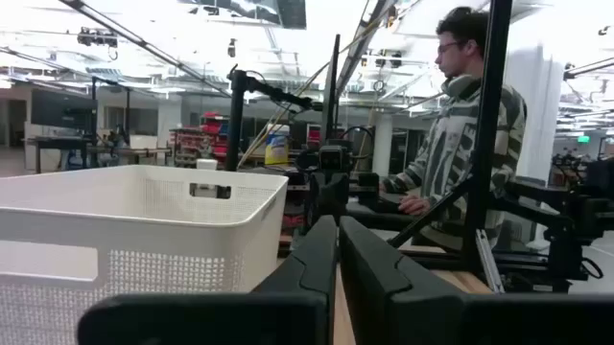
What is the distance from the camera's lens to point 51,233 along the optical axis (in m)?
0.218

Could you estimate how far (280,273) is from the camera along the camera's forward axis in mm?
65

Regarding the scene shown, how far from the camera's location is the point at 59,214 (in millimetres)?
216

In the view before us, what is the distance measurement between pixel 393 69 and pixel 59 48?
5322 mm

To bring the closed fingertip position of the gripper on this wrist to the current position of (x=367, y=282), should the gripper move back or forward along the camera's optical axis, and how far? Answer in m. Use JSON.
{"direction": "back", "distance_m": 0.039}

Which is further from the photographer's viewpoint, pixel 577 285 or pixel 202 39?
pixel 202 39

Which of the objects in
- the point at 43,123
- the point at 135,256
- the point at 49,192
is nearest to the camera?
the point at 135,256

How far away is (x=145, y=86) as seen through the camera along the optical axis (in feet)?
16.911

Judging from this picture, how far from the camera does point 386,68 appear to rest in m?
5.120

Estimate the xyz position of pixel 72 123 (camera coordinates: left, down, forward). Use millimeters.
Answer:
(2507, -551, 3246)

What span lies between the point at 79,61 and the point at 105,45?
0.537 m

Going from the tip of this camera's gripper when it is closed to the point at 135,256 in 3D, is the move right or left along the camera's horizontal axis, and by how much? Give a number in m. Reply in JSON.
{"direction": "left", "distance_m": 0.135}

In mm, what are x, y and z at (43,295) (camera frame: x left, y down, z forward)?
(197, 89, 228)

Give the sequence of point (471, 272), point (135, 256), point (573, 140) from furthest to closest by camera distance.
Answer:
point (573, 140)
point (471, 272)
point (135, 256)

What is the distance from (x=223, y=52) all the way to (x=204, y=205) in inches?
202.04

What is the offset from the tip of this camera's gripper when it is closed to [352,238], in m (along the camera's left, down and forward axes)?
(-0.002, -0.002, -0.023)

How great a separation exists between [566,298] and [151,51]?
588.7 cm

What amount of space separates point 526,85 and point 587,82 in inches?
63.39

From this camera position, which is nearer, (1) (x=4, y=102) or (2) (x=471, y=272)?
(2) (x=471, y=272)

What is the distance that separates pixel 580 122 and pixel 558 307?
6024mm

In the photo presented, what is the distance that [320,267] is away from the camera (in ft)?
0.222

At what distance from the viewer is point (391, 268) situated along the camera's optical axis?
0.067m

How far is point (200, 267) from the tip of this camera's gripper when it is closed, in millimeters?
154

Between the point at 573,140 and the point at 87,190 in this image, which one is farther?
the point at 573,140

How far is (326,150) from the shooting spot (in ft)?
2.028

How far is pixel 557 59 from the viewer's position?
3.622 metres

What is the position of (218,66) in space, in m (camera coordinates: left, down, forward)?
(1.525, -1.813, 5.162)
